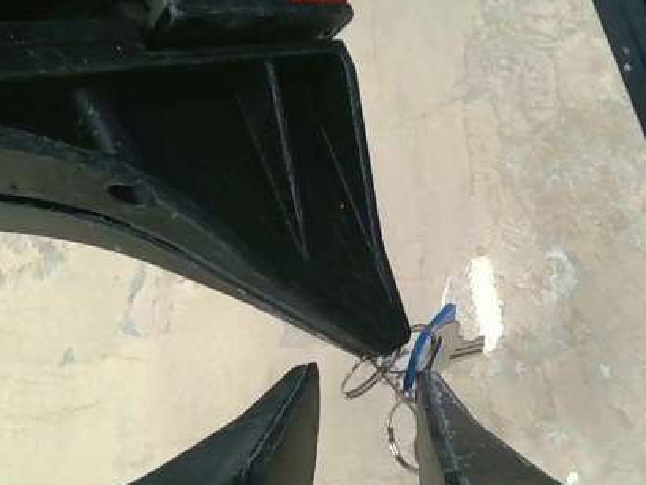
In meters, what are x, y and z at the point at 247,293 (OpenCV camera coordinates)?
(-0.018, 0.013, 0.154)

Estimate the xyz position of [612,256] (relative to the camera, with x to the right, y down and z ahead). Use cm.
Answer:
(19.2, 0.9, 39.0)

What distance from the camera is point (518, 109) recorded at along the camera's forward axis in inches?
18.24

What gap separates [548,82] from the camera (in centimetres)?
46.0

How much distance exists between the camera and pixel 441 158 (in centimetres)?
47.9

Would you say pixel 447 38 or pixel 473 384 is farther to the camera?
pixel 447 38

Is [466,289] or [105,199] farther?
[466,289]

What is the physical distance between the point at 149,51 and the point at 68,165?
0.093ft

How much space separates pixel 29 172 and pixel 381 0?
509 mm

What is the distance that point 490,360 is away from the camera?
0.403 m

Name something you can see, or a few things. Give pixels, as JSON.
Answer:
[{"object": "key", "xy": [430, 343]}]

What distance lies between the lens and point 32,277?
65.3cm

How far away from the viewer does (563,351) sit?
0.382 metres

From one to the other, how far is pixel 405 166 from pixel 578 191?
138 mm

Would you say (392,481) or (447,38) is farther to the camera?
(447,38)

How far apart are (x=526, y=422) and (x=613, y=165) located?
0.188m

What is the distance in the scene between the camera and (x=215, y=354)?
20.15 inches

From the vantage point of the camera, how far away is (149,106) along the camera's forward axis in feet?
0.447
